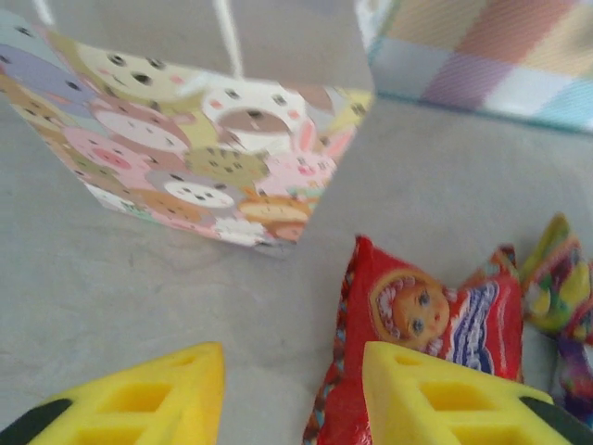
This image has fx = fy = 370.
[request] Roughly how far is the point at (237, 379) from the point at (405, 396) in the actual scene?
1: 328 mm
2: 219 mm
[reply] 1
[request] Roughly how far is the point at (209, 336) from the point at (145, 98) in the actual scene?
1: 430 mm
2: 264 mm
[reply] 2
[request] Roughly how far is the point at (341, 273) from the point at (145, 23) in the actual scene?
1: 1564 mm
2: 921 mm
3: 543 mm
4: 320 mm
[reply] 4
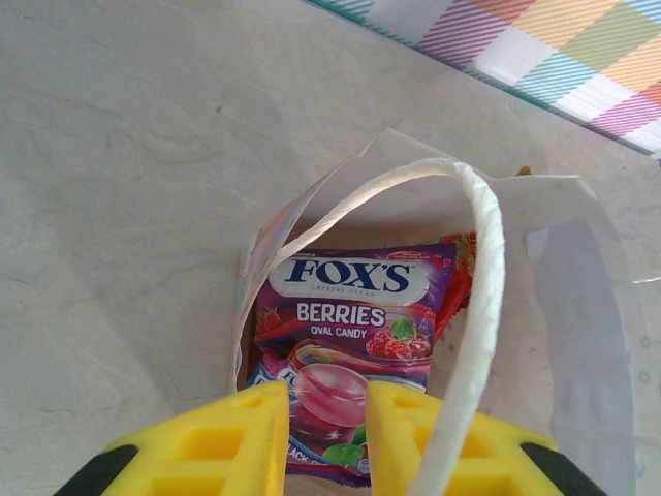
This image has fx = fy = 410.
[request] Roughly how far is the point at (320, 21) from the point at (497, 27) in the actual scene?
1: 242 mm
2: 516 mm
[reply] 1
[request] Roughly how far is the point at (320, 398) from the point at (125, 238) in the actual scene?
1: 122 mm
2: 172 mm
3: 87 mm
4: 241 mm
[reply] 4
[request] Roughly how far is the point at (568, 63) from the point at (553, 66) in the actual scene?
1: 37 mm
2: 68 mm
3: 20 mm
[reply] 3
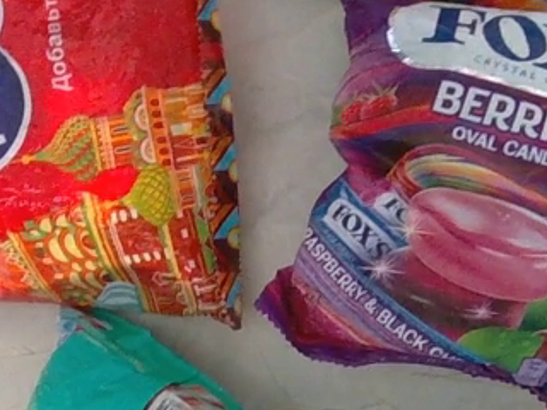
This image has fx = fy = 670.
[request] Roughly how far is the point at (144, 48) from the point at (159, 17) in the actual scene?
1: 54 mm
2: 109 mm
3: 13 mm
4: 27 mm
[reply] 3
[request] Roughly how far is the point at (373, 197) from the point at (525, 137) in the actual scene?
1: 51 mm
2: 23 mm
3: 35 mm
[reply] 1
[request] Roughly how far is the point at (255, 130) from the point at (494, 195) in the actual scene?
1: 70 mm
2: 44 mm
3: 112 mm
[reply] 3
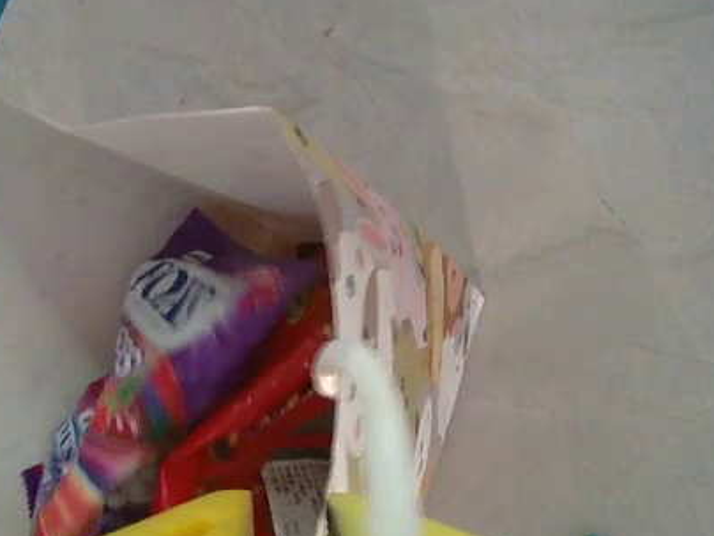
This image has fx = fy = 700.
[request] Roughly how far is the point at (557, 336) from the point at (416, 119) in the actual scene?
1: 403 mm
2: 95 mm
3: 249 mm
4: 154 mm
[reply] 4
[request] Roughly how far is the point at (476, 222) from the point at (470, 6) in the actual scene?
1: 45 mm
2: 139 mm
3: 65 mm
4: 95 mm
[reply] 2
[request] Roughly how far is the point at (223, 499) from the point at (319, 420) in the actual scene?
1: 78 mm
2: 46 mm
3: 27 mm
4: 133 mm
[reply] 4
